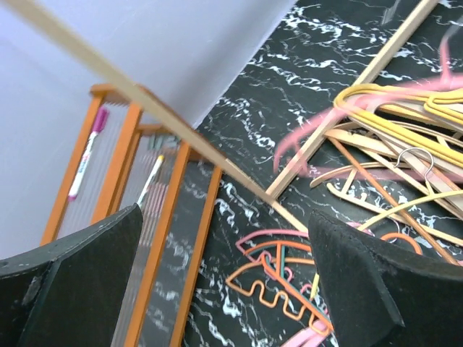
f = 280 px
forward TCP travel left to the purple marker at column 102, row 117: 24.8cm.
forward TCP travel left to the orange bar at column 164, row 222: 16.5cm.
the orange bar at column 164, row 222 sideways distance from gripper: Left: 10.3cm.
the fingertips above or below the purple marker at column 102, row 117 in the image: Below.
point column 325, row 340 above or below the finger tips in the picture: Below.
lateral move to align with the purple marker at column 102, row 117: Left: 18.2cm.
